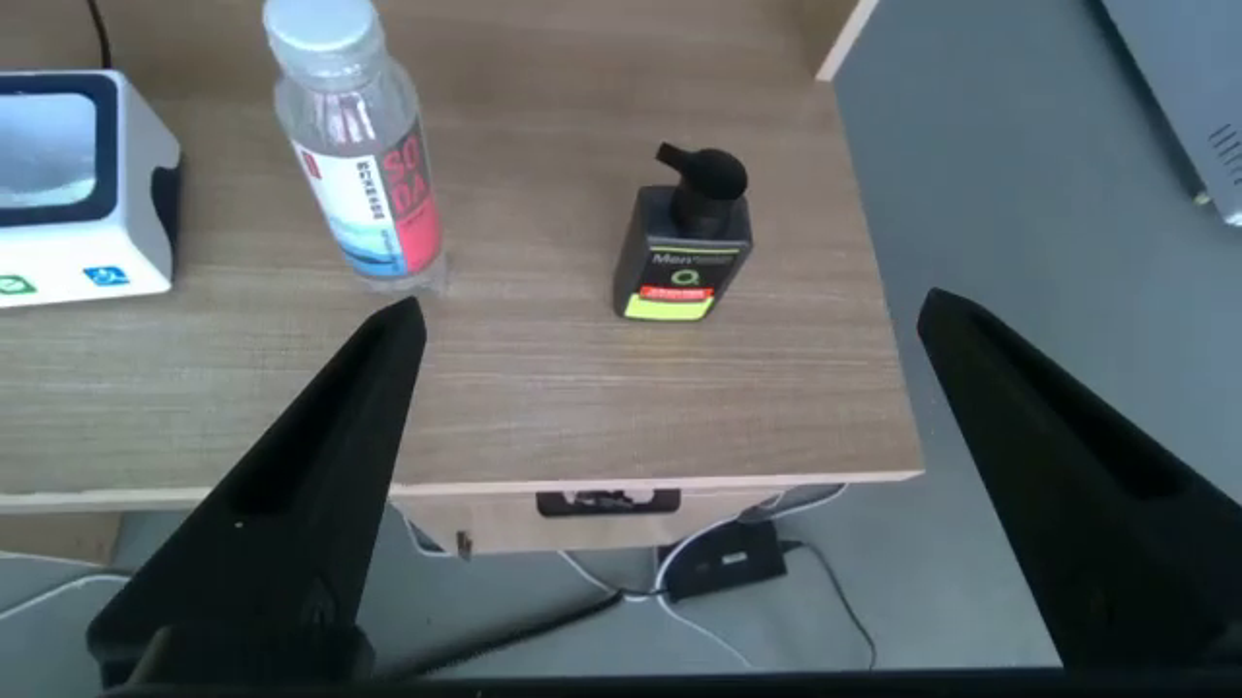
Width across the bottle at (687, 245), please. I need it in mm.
The estimated width of the bottle at (687, 245) is 69 millimeters.
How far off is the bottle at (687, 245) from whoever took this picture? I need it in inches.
The camera sees the bottle at (687, 245) at a depth of 14 inches.
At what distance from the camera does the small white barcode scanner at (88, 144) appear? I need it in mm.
The small white barcode scanner at (88, 144) is at a depth of 356 millimeters.
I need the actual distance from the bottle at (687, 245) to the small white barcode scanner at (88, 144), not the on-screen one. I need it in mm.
The Euclidean distance from the bottle at (687, 245) to the small white barcode scanner at (88, 144) measures 348 millimeters.
